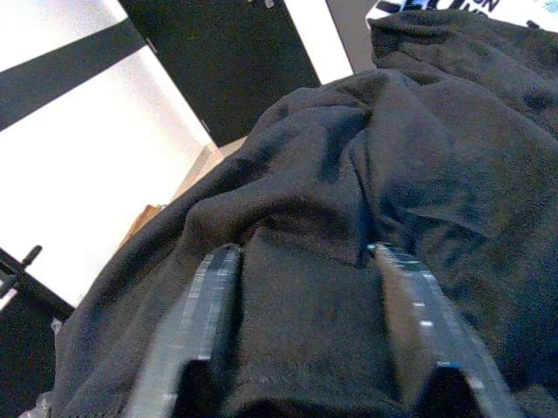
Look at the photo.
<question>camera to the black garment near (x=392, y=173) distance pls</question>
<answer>Close to 10.5 cm.</answer>
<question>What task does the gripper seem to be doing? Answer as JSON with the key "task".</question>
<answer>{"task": "handling a piece of clothing or cloth"}</answer>
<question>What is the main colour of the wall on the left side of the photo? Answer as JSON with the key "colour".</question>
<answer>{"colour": "white"}</answer>
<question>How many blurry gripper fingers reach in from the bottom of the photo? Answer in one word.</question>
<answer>Two</answer>
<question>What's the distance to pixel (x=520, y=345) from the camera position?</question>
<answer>Depth: 7.9 cm.</answer>
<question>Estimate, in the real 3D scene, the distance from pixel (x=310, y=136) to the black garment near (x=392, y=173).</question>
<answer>Straight line: 3.4 cm.</answer>
